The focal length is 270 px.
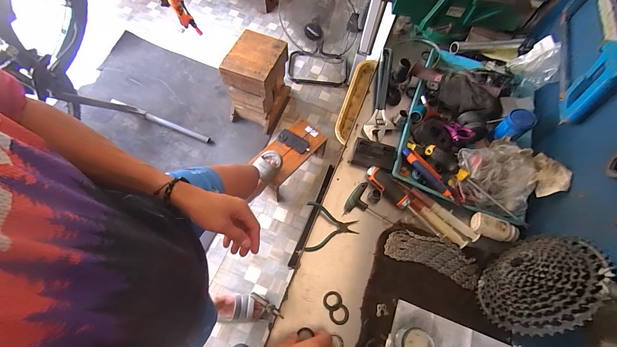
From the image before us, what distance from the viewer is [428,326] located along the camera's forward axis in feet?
1.653

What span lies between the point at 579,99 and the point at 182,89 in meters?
1.914

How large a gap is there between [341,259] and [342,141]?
14.45 inches

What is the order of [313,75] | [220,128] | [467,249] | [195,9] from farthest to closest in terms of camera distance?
[195,9] > [313,75] > [220,128] > [467,249]

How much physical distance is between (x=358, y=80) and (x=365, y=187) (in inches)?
17.76

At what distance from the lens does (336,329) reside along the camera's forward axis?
49.4 cm

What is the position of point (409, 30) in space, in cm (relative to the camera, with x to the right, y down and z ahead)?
(31.9, -45.1, 84.7)

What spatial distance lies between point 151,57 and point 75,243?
197.4cm

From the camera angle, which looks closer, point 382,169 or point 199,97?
point 382,169

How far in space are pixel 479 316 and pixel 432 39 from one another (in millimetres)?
756

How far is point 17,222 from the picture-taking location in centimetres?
21.6

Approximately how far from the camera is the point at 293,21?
1.901m

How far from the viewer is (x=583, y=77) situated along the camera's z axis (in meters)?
0.541

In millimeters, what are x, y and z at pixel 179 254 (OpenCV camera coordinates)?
(-223, 140, 464)

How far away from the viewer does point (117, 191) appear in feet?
1.495

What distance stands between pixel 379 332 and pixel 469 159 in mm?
399

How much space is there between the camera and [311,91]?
1.885 metres

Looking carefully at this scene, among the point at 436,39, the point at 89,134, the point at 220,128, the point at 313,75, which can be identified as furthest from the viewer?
the point at 313,75

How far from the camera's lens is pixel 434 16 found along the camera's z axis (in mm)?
778

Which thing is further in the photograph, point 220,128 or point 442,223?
point 220,128

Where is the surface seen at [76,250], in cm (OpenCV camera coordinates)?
(-22.4, 7.5, 25.9)

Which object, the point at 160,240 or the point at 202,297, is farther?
the point at 202,297

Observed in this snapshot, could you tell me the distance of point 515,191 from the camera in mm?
568
